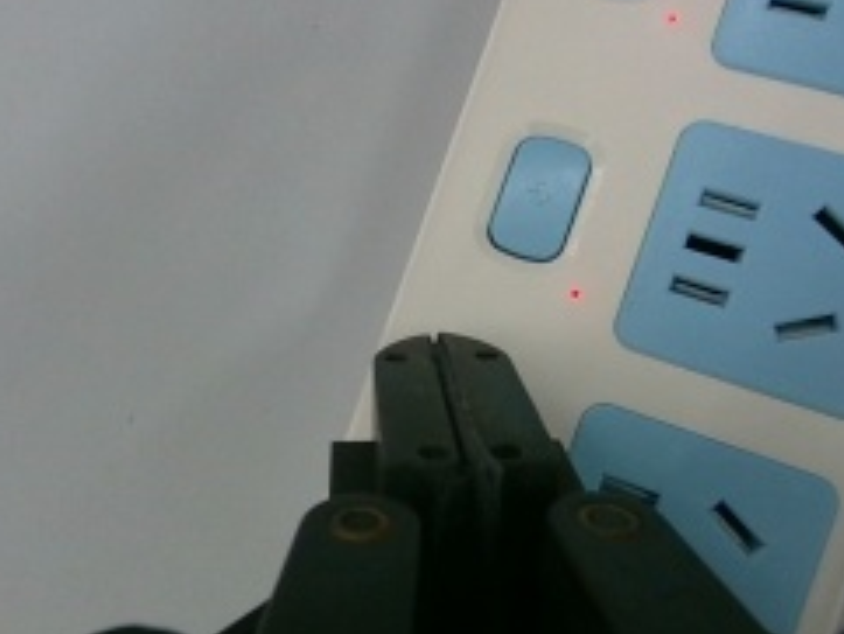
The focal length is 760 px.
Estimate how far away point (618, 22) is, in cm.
11.1
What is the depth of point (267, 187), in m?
0.15
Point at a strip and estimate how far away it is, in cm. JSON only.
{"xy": [684, 257], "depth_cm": 10.6}
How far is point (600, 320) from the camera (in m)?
0.11
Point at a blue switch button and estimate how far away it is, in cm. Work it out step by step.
Position in the image: (541, 194)
Edge pixels: (519, 258), (559, 138)
Span in the image = √((559 - 519)² + (258 - 138)²) = 126 px
True span ≈ 1.9 cm
Depth = focal length · true span / span in the image = 760 · 1.9 / 126 = 11.5 cm
